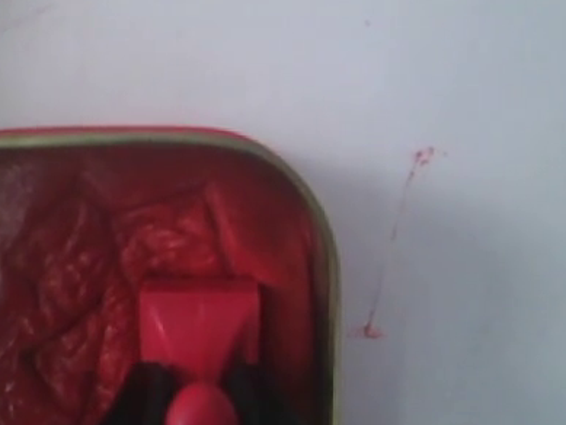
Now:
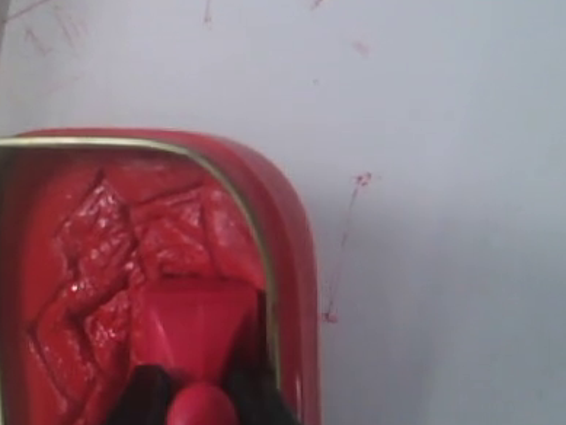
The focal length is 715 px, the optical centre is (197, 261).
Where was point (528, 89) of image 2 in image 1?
out of view
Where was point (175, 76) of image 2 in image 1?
out of view
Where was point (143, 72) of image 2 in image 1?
out of view
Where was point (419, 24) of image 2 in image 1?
out of view
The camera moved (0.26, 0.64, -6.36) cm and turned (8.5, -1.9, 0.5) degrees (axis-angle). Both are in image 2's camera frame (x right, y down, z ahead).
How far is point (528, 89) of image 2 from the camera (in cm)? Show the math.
Same point in image 1: out of view, so can't triangulate
Depth by eye ≈ 18.6 cm
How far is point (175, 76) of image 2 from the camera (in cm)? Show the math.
Same point in image 1: out of view, so can't triangulate
Depth by eye ≈ 18.3 cm
